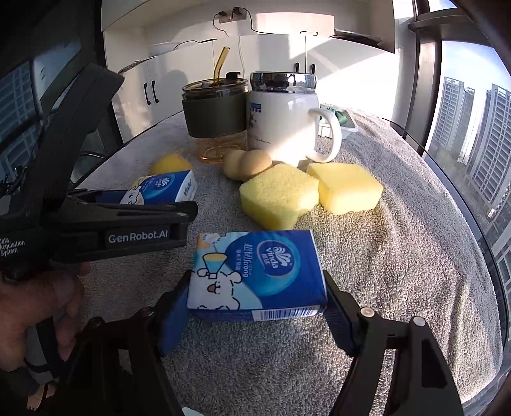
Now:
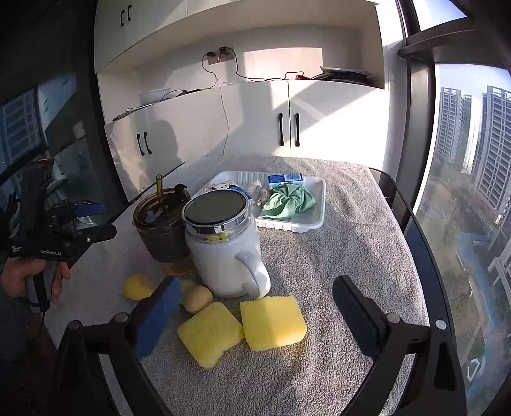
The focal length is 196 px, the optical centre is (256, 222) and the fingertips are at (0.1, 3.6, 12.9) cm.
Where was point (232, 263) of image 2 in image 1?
[304, 118]
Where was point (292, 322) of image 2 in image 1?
[368, 180]
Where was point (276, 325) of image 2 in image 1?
[355, 181]
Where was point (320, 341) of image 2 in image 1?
[391, 211]
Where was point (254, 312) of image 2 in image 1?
[328, 170]
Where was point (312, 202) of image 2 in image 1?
[344, 119]
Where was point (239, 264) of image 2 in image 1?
[309, 121]
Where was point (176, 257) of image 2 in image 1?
[225, 131]
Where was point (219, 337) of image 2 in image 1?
[298, 190]
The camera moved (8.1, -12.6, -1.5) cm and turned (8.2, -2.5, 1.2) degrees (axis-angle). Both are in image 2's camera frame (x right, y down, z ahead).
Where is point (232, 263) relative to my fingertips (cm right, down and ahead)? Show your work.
In image 1: (304, 118)
Lens distortion: too large to triangulate
Estimated depth ≈ 20.5 cm
Right of the camera = (x - centre x) * depth / focal length = (232 - 256) * 20.5 / 196 = -2.5 cm
Down from the camera = (y - centre y) * depth / focal length = (263 - 222) * 20.5 / 196 = 4.3 cm
From the fingertips = (right, down, depth) - fingertips = (-2.5, 4.3, 20.5) - (0.1, 3.6, 12.9) = (-2.6, 0.7, 7.6) cm
Between the fingers? no
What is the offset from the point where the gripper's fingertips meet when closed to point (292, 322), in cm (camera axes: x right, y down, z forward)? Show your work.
In image 1: (368, 180)
Lens distortion: too large to triangulate
Estimated depth ≈ 18.6 cm
Right of the camera ≈ 3.9 cm
Down from the camera ≈ 10.6 cm
From the fingertips = (right, down, depth) - fingertips = (3.9, 10.6, 18.6) - (0.1, 3.6, 12.9) = (3.8, 7.0, 5.7) cm
Between the fingers? no
